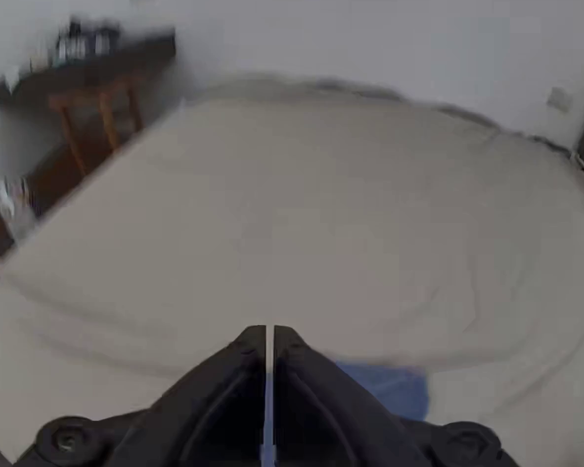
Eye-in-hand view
Could you check if the point at [82, 150] is closer to the camera than 200cm? True or false?
true
Depth-wise, the point at [344, 176] or the point at [293, 64]: which comes first? Tell me briefly.
Looks like the point at [344, 176].
Is it the point at [233, 67] or the point at [247, 150] that's closer to the camera? Tell me briefly.
The point at [247, 150] is nearer the lens.
